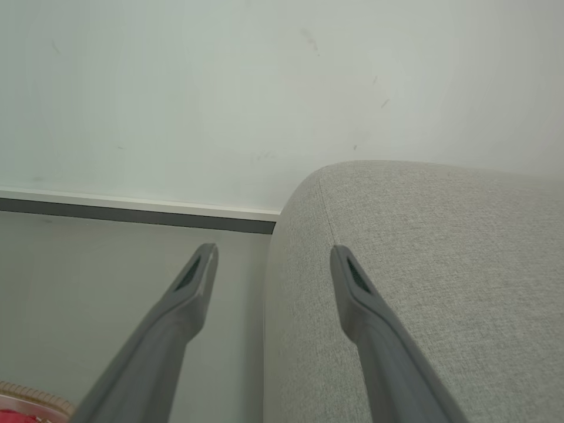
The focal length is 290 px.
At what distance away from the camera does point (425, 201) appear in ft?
0.885

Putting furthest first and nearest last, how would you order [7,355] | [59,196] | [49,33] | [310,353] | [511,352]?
[59,196], [49,33], [7,355], [310,353], [511,352]

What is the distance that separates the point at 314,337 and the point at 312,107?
45.2cm

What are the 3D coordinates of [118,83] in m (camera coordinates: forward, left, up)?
(0.511, 0.288, 0.225)

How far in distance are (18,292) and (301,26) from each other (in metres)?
0.672

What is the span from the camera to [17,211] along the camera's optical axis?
2.106 ft

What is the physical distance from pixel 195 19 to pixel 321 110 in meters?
0.253

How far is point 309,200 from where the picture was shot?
0.319 m

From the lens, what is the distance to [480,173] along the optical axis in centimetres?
33.3

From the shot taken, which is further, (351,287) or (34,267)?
(34,267)

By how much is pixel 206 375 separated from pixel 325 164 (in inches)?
18.06

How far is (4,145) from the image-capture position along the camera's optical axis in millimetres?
561

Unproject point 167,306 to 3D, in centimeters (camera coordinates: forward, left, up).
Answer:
(7.6, 3.1, -2.6)

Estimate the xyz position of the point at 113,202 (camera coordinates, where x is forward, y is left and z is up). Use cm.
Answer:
(64.0, 38.1, 2.1)

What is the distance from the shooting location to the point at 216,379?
0.431m

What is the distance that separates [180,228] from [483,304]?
0.643m

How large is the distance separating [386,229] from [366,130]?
15.30 inches

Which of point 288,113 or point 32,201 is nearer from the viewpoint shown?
point 288,113

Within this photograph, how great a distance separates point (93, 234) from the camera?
24.92 inches

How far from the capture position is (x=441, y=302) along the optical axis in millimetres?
182

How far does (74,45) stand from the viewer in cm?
47.3

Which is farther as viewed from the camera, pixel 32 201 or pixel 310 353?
pixel 32 201

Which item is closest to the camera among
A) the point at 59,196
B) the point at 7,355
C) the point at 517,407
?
the point at 517,407
